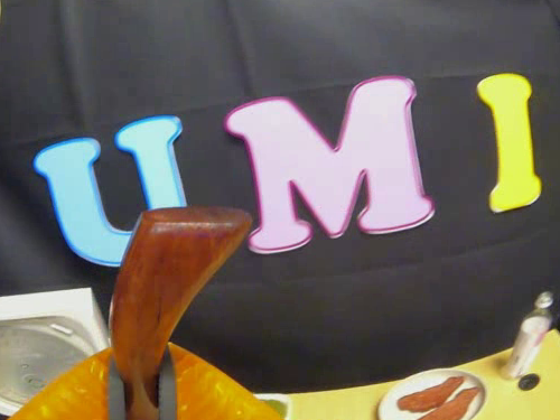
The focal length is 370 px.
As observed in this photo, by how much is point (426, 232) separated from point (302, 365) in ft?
1.294

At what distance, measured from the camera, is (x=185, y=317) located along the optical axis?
70.0cm

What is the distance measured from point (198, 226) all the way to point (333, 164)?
580mm

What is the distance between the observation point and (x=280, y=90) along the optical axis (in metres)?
0.624

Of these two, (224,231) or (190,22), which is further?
(190,22)

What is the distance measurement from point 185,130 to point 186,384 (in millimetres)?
597

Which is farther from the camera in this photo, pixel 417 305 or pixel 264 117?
pixel 417 305

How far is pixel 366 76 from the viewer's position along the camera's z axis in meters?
0.622

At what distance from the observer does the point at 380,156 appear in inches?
25.49

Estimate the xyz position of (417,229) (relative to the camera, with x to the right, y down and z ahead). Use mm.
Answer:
(277, 45, 672)

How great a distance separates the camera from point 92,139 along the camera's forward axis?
61.9cm

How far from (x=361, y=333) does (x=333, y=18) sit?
69.4 centimetres

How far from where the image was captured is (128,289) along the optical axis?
92mm

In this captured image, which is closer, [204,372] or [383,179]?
[204,372]

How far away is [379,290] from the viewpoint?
0.694 m

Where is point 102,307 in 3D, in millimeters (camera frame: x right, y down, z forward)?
(-358, 244, 668)

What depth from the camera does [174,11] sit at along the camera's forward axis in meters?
0.588
